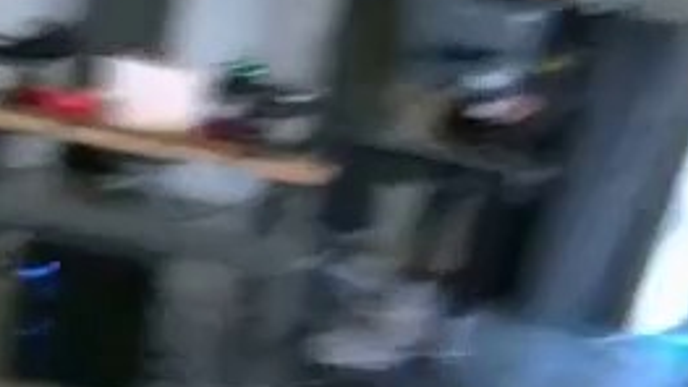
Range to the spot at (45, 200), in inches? 111.9 in
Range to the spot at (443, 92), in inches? 140.4 in
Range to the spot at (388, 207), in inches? 138.9 in
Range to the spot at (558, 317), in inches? 179.7 in
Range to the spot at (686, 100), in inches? 181.0 in
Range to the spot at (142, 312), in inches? 103.5 in
